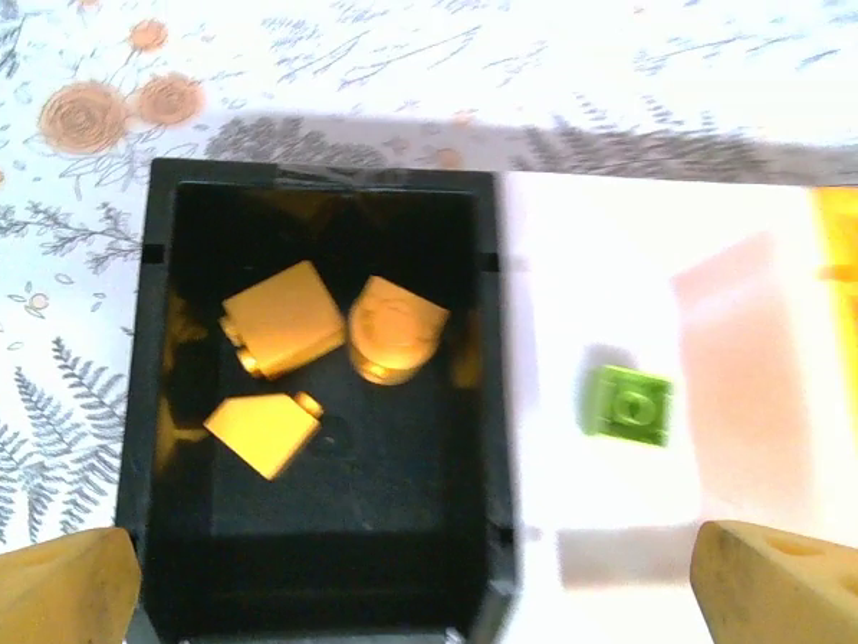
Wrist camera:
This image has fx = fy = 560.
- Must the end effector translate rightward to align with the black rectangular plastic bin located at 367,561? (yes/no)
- No.
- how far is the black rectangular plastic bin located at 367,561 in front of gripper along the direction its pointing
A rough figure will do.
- 4 inches.
